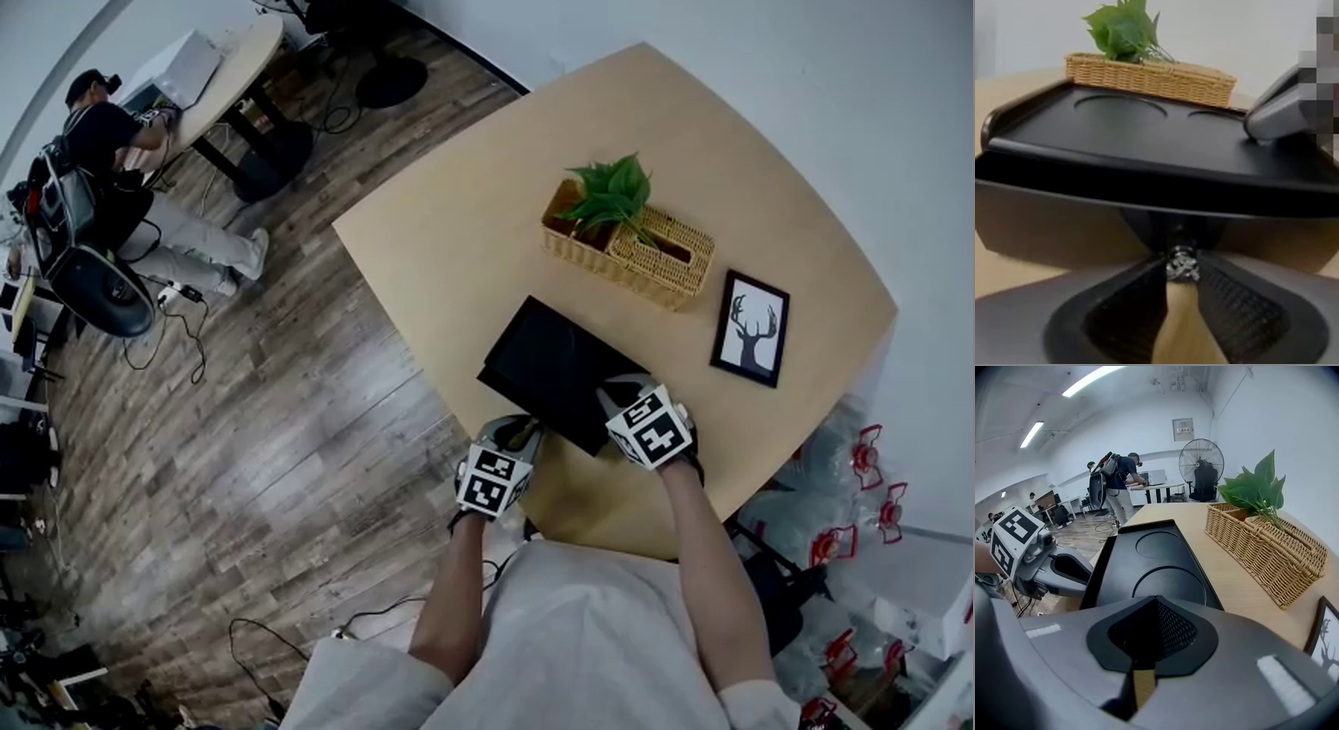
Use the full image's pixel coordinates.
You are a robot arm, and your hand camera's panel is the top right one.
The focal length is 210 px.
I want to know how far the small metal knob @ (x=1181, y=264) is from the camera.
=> The depth is 108 millimetres.
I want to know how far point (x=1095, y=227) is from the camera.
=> The depth is 117 millimetres.
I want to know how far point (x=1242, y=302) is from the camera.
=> The depth is 72 millimetres.
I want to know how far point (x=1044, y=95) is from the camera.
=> The depth is 156 millimetres.
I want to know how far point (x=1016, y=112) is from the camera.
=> The depth is 123 millimetres.
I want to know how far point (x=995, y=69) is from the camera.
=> The depth is 1276 millimetres.
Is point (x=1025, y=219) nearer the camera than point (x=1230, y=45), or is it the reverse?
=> Pretty sure it's point (x=1025, y=219).
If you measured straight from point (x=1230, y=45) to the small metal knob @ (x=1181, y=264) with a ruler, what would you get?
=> ~917 millimetres
